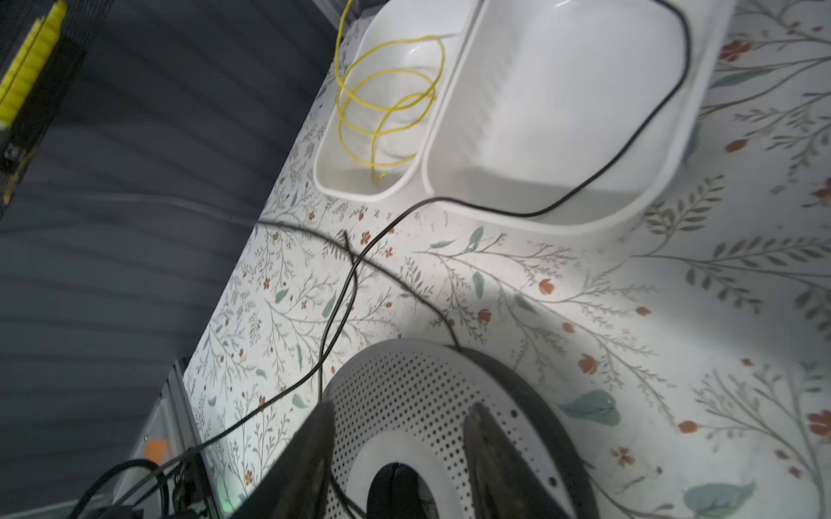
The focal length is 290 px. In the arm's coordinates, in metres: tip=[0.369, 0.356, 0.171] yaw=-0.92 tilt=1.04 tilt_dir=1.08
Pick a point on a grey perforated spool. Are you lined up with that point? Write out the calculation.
Grey perforated spool: pixel (405, 390)
Where the gripper would land if it went straight down: (521, 406)
Gap right in the picture: about -0.057 m
Gap up in the picture: about 0.011 m
Picture right, in the arm's axes = (cos(yaw), sin(yaw)) = (cos(-0.92), sin(-0.92)) = (0.606, -0.796)
Picture up, in the arm's axes = (-sin(yaw), cos(yaw)) = (0.796, 0.606)
Move = gap right * picture right + gap up * picture up = -0.057 * (0.606, -0.796) + 0.011 * (0.796, 0.606) = (-0.026, 0.052) m
Goal = tip + move = (0.369, 0.356) + (-0.026, 0.052) = (0.343, 0.408) m
Length of the move = sqrt((-0.026)^2 + 0.052^2) = 0.058 m
Lined up (within 0.02 m)? 0.058 >= 0.02, so no
